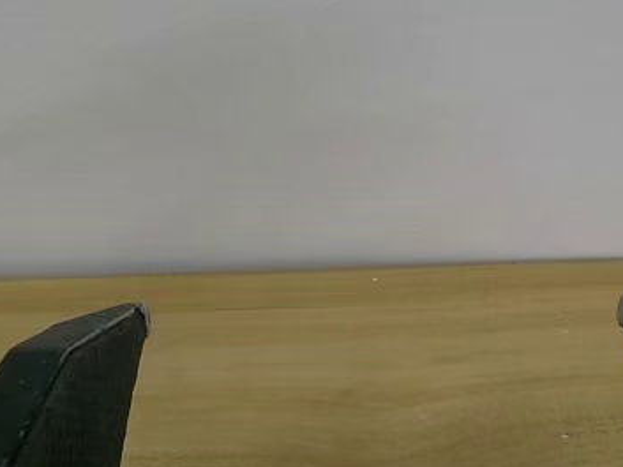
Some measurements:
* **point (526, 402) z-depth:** 222 mm
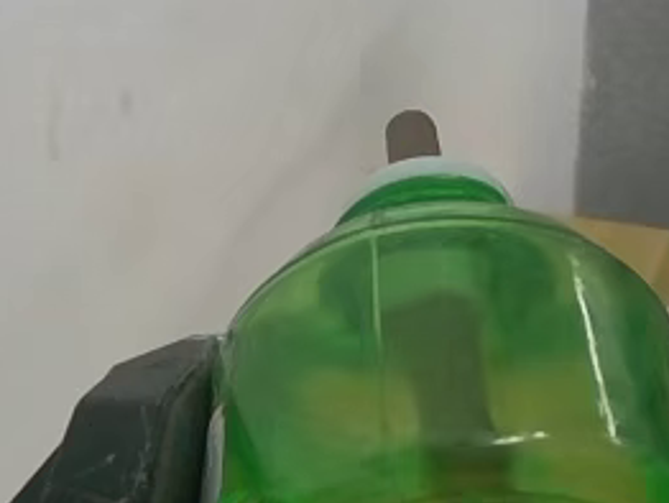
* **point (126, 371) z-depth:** 86 mm
